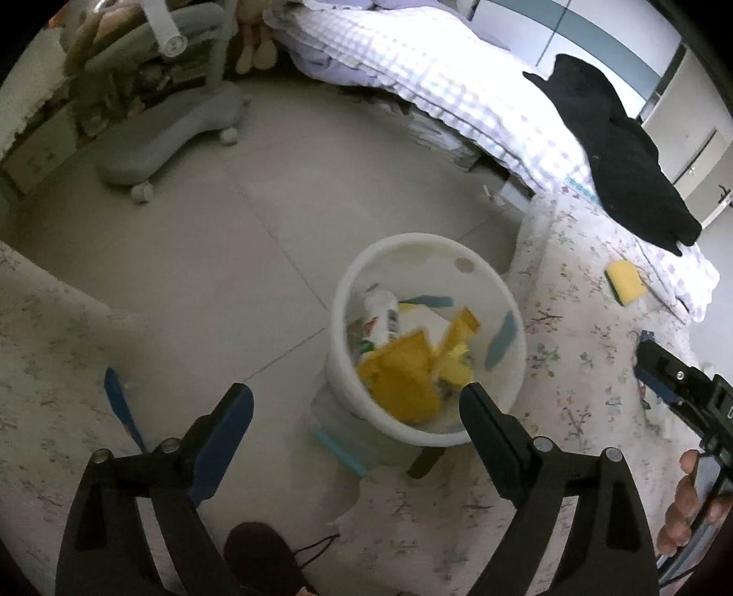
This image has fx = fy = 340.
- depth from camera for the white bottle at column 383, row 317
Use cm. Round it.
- 31 centimetres
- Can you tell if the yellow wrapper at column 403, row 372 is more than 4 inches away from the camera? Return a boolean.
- true
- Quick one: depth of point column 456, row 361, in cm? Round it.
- 27 centimetres
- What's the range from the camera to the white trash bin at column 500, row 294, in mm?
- 256 millimetres
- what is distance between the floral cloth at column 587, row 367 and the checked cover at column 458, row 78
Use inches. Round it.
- 25 inches
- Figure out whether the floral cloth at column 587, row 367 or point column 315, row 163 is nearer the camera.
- the floral cloth at column 587, row 367
